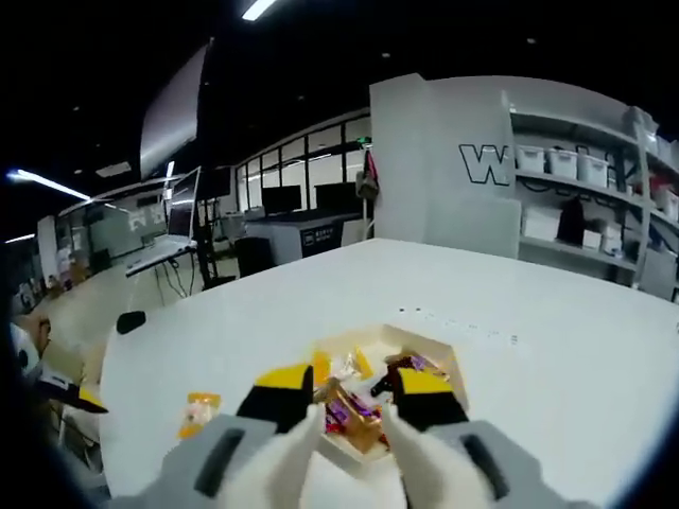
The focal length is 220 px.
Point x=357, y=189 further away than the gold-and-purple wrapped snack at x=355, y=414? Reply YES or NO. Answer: YES.
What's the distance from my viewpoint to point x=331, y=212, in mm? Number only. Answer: 2795
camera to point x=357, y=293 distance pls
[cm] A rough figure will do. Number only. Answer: 52
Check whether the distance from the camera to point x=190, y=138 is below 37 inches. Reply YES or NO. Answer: YES.
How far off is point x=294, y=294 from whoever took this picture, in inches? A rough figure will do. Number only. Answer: 21
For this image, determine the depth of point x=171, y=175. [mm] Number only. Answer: 4385
